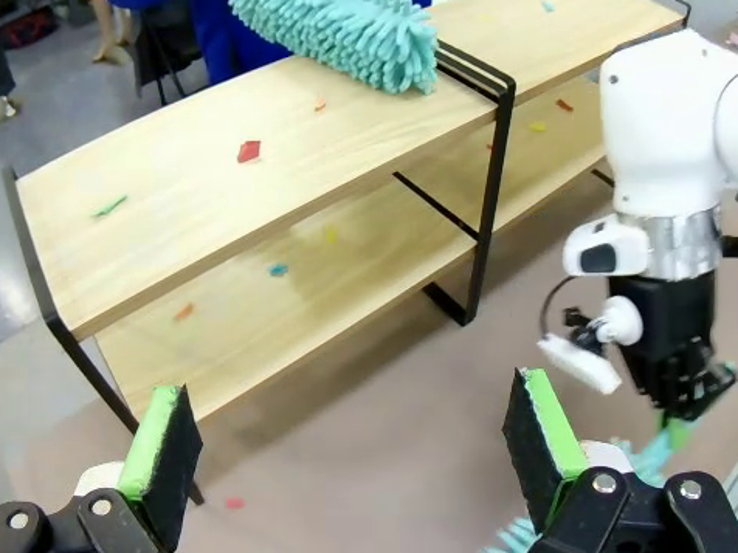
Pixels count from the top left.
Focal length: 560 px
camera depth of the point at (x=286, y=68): 51.6 cm.
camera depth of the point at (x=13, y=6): 310.7 cm.
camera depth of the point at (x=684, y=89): 32.9 cm.
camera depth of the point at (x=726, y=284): 76.4 cm.
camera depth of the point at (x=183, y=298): 57.1 cm.
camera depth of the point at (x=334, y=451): 62.8 cm.
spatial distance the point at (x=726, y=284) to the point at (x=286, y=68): 72.3 cm.
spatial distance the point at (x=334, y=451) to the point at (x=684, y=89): 51.2 cm.
